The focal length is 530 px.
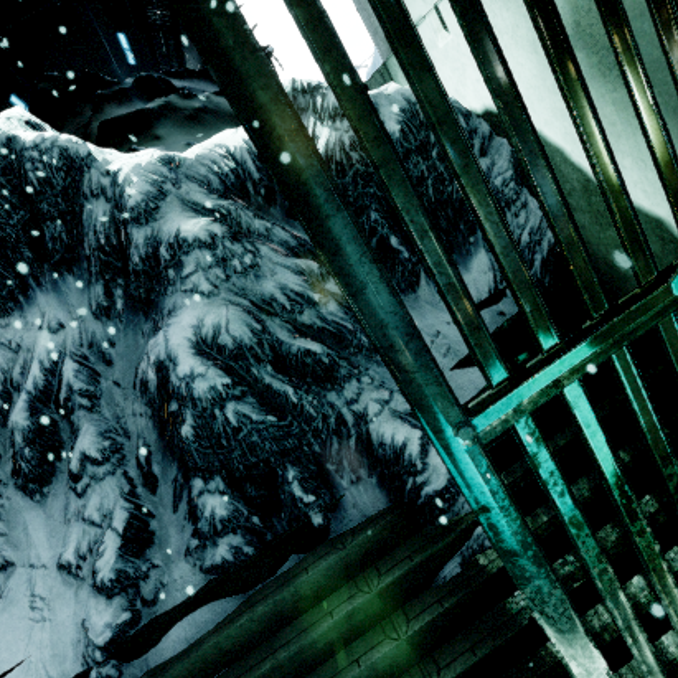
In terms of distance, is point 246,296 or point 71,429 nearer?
point 246,296

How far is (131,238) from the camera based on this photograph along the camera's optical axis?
2.43 m

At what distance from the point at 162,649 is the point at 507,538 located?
1793 millimetres

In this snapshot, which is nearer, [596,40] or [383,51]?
[596,40]

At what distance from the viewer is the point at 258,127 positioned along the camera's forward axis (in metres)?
1.09

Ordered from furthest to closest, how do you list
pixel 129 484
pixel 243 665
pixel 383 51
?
pixel 383 51 → pixel 129 484 → pixel 243 665

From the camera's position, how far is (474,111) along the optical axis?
2.88 metres

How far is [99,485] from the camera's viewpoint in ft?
8.07

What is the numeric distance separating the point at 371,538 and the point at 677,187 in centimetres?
176

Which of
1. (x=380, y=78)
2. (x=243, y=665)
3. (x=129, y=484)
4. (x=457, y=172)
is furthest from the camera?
(x=380, y=78)

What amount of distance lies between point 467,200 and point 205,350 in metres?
1.38

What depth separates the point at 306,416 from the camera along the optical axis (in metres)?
2.35

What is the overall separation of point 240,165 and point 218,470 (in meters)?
1.46

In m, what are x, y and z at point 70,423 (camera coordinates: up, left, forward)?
(-0.42, 1.32, 2.56)

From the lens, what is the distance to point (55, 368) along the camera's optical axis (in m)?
2.60

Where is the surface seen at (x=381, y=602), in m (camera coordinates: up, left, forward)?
(-1.14, -0.18, 2.23)

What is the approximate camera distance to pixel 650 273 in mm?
1332

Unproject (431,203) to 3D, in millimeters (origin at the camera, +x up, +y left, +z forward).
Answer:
(681, -468, 2726)

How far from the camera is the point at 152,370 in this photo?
2381 mm

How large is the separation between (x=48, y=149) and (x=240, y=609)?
2.28m

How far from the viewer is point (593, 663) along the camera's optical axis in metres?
1.49

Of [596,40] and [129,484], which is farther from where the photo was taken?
[129,484]

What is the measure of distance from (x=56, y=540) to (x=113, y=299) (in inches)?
47.2
